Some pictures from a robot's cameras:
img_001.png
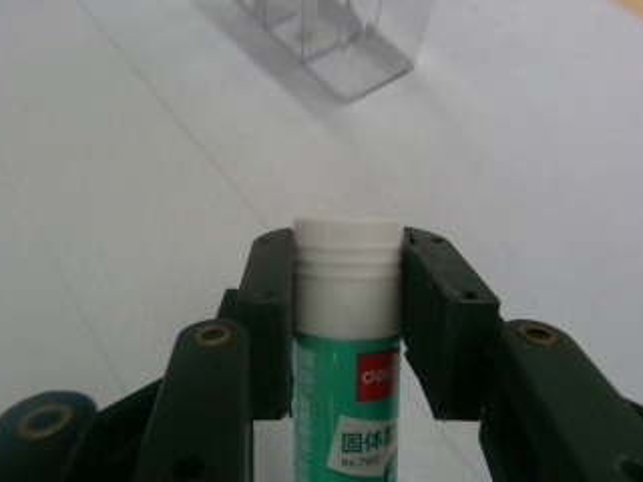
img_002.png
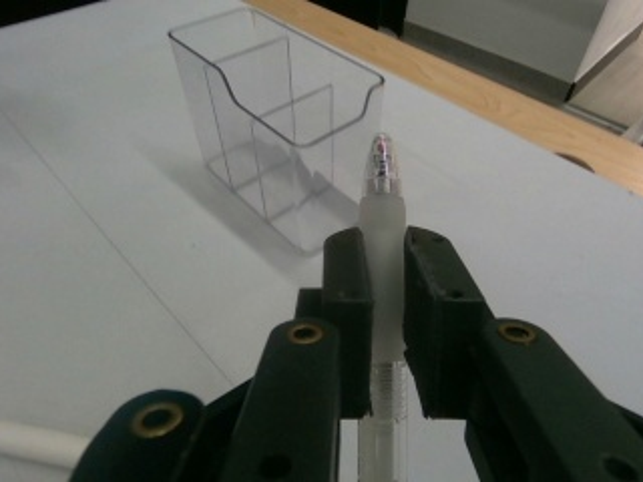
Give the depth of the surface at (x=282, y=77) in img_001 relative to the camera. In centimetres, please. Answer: Estimated at 26.3 cm.
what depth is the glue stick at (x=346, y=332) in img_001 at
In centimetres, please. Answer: I'd say 9.1 cm.
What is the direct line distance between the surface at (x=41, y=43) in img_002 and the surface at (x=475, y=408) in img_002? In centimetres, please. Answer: ~56.0 cm
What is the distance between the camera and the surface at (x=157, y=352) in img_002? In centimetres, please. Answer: 23.5 cm.
